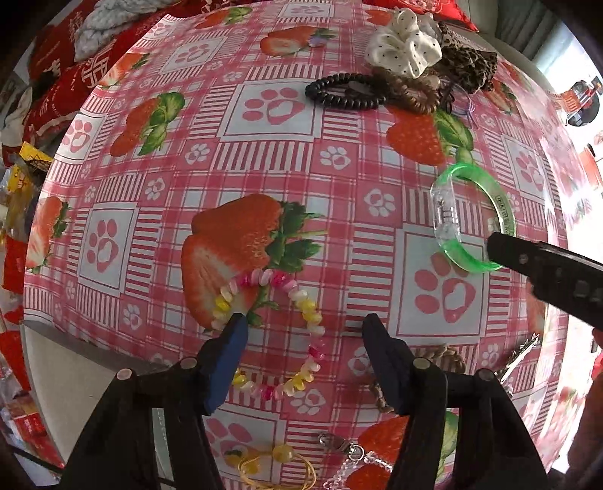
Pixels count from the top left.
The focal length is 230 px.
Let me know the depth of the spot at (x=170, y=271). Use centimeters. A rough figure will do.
Around 13cm.
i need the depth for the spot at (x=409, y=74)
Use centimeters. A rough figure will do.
I'd estimate 14cm.
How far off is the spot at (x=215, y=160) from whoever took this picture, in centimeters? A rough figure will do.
Depth: 14cm.
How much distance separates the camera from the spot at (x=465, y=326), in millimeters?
It's roughly 121mm from the lens.
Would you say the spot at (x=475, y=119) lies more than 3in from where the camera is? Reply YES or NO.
YES
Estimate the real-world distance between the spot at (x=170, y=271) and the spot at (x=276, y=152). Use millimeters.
That's roughly 105mm.
